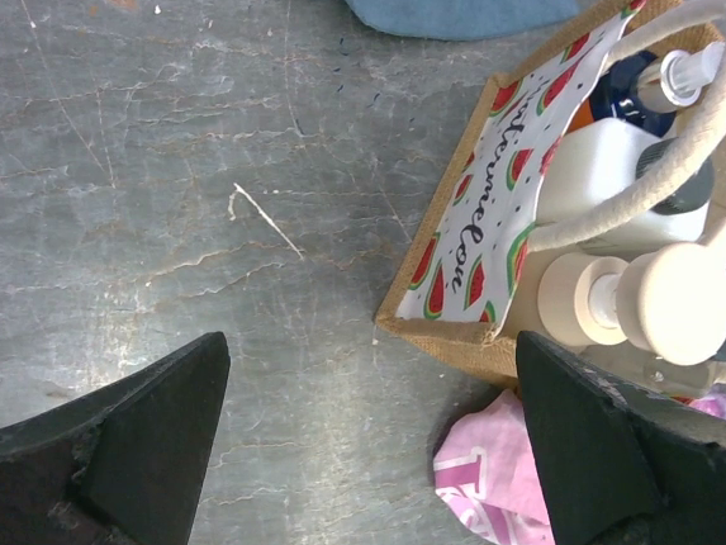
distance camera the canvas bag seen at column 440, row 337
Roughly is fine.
Its depth is about 27 cm.
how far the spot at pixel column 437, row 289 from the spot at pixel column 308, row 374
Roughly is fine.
Approximately 11 cm.
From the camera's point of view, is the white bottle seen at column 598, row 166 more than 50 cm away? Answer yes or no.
No
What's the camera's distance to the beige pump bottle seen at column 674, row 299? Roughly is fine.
The depth is 18 cm.
